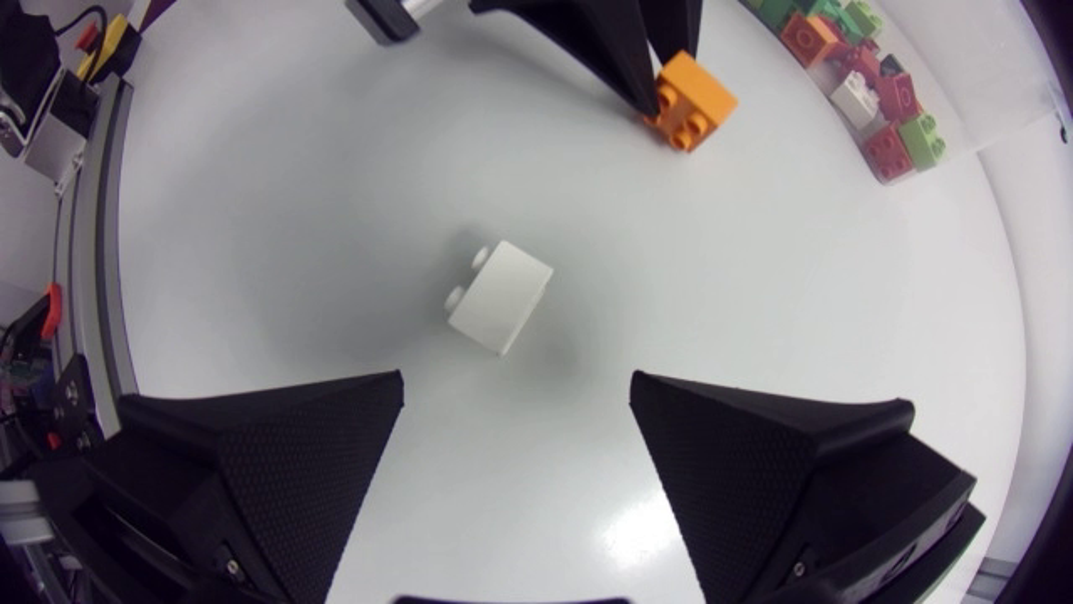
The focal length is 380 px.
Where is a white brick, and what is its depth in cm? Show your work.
Location: (500, 297)
Opposite edges: (469, 337), (524, 250)
Size in the image = sqrt((524 - 469)^2 + (337 - 250)^2) = 103 px
Actual size ≈ 3.1 cm
Distance = focal length * actual size / size in the image = 380 * 3.1 / 103 = 11.4 cm
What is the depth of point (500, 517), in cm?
12.9
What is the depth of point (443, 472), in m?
0.132
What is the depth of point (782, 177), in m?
0.161
